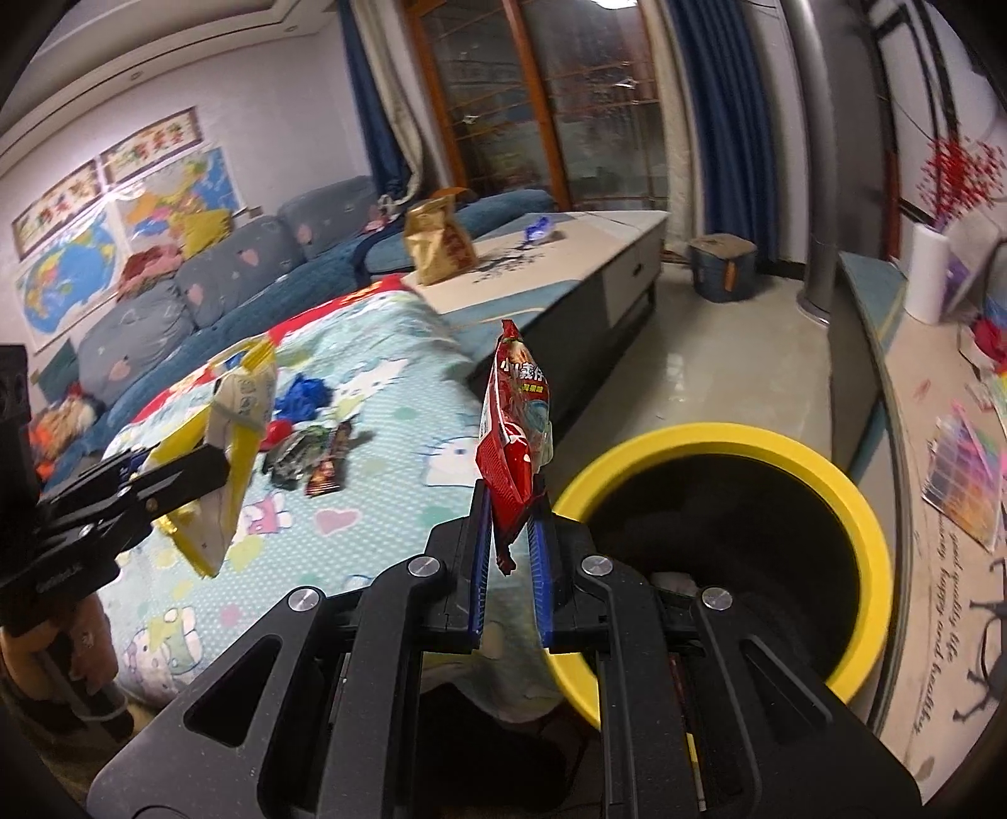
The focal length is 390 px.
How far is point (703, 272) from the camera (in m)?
1.478
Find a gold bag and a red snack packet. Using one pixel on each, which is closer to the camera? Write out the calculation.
Gold bag: pixel (442, 251), depth ≈ 107.7 cm
Red snack packet: pixel (515, 430), depth ≈ 11.9 cm
Depths: 11.9 < 107.7
Closer: red snack packet
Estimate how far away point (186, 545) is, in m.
0.110
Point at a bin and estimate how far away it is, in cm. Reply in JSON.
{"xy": [774, 524], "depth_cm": 28.8}
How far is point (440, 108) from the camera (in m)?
2.217
